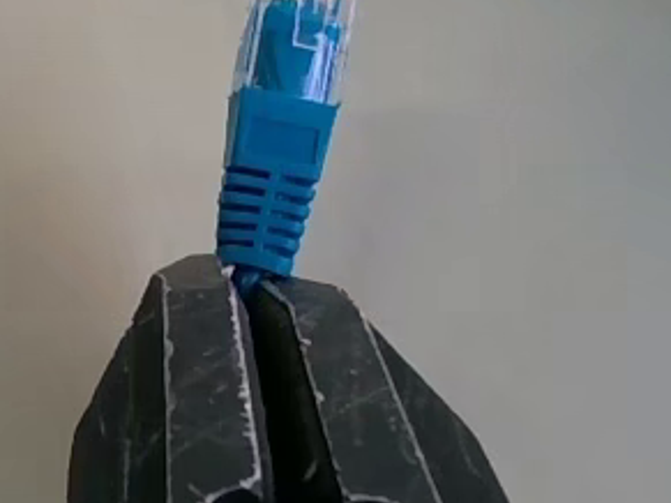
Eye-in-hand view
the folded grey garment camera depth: Not found.
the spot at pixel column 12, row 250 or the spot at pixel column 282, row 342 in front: The spot at pixel column 282, row 342.
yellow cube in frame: No.
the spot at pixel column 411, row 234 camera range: 11 centimetres.
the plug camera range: 10 centimetres.
